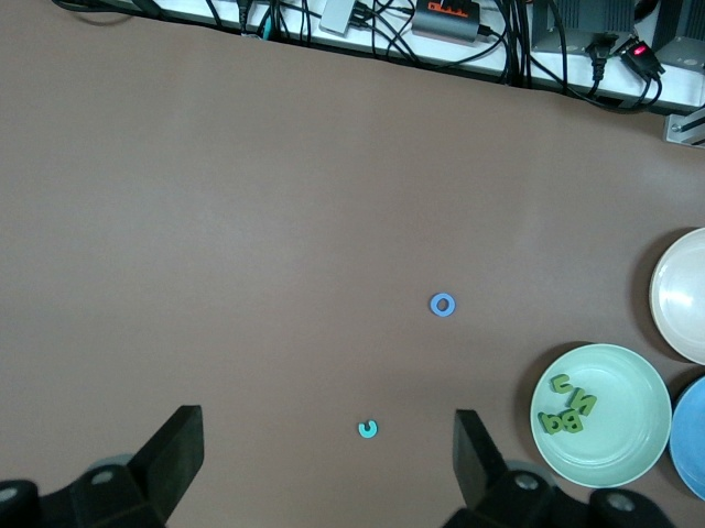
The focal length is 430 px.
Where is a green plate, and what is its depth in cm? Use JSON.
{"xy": [603, 442], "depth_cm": 60.1}
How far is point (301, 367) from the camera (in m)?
0.60
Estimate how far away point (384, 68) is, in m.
0.62
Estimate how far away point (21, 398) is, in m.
0.59
